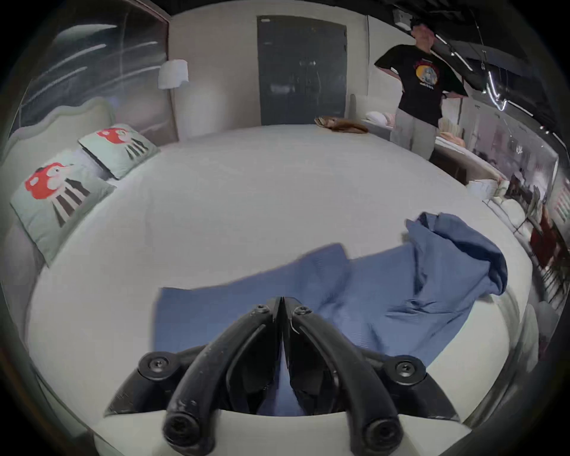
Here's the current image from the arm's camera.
**Estimate how far from the lens the point at (384, 233) is.**
Somewhere near 22.3 cm.

**Estimate how far from the lens the point at (228, 275) is.**
Somewhere near 17.7 cm.

**Estimate how far from the lens the point at (232, 208) is.**
Somewhere near 27.5 cm.

**Estimate how far from the lens the point at (180, 118) is.**
Somewhere near 192.6 cm.

**Estimate how far from the lens the point at (246, 129) is.**
Somewhere near 98.7 cm.

**Estimate how far from the lens the point at (408, 175) is.**
Somewhere near 40.6 cm.

**Find the distance between the point at (335, 140) and the camera.**
Looks like 66.6 cm.

